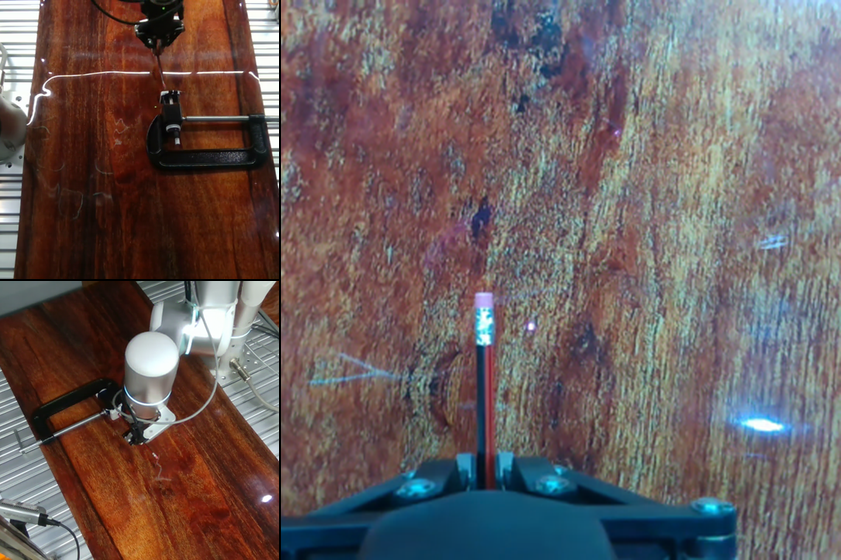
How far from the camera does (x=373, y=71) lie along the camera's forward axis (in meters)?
0.31

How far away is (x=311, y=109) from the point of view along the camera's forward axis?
305 millimetres

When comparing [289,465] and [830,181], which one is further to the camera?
[830,181]

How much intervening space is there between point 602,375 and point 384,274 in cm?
10.6

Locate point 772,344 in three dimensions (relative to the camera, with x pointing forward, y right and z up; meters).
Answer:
(0.323, 0.094, -0.029)

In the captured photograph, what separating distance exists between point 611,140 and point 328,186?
0.13 m

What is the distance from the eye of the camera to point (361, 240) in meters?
0.30

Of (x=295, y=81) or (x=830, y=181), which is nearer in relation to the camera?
(x=295, y=81)

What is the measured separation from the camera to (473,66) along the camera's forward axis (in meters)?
0.31

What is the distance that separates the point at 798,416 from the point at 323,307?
215 millimetres

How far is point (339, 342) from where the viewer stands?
0.30 m

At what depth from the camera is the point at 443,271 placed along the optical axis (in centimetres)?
30.9

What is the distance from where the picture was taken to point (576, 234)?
1.036ft

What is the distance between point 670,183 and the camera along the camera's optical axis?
32.1cm

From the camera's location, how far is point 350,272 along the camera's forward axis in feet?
1.00

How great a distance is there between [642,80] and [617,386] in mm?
138

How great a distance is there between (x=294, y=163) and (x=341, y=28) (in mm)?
64

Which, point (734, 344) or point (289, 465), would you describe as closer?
point (289, 465)

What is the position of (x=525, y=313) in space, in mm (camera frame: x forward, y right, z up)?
(312, -16, -15)

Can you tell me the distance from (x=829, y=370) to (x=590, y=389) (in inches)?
4.20

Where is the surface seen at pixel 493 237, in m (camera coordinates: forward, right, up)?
(0.312, -0.030, 0.019)
